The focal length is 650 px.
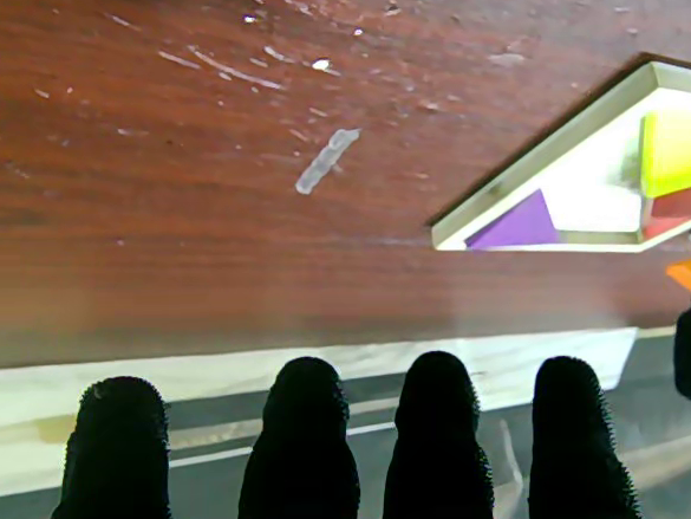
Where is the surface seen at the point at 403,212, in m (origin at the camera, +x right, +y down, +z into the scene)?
(0.030, -0.024, 0.327)

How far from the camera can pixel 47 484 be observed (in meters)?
0.525

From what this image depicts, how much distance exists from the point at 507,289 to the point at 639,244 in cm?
13.8

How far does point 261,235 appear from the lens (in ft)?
1.092

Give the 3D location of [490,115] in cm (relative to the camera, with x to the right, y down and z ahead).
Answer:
(5.6, -5.5, 24.1)

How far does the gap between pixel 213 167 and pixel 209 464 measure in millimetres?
383

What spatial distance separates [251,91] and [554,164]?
0.436 feet

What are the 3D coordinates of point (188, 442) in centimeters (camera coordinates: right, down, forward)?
(-12.9, 15.3, 57.3)

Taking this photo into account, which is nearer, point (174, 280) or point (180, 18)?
point (180, 18)

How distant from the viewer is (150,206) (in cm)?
28.6

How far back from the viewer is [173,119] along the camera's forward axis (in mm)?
221

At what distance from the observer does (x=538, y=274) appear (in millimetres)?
489

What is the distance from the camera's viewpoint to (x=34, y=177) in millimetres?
249

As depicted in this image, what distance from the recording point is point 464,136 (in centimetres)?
25.4

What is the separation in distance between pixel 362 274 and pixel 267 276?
63 mm

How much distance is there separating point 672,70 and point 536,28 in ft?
0.216

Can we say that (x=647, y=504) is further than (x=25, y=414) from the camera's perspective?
Yes

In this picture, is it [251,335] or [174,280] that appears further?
[251,335]

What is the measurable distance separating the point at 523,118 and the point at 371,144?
6.1cm

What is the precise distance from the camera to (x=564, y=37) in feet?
0.645

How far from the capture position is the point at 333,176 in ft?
0.911

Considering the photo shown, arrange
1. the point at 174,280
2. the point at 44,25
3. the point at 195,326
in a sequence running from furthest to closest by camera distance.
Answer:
the point at 195,326
the point at 174,280
the point at 44,25

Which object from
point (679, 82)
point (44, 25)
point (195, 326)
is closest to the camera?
point (44, 25)
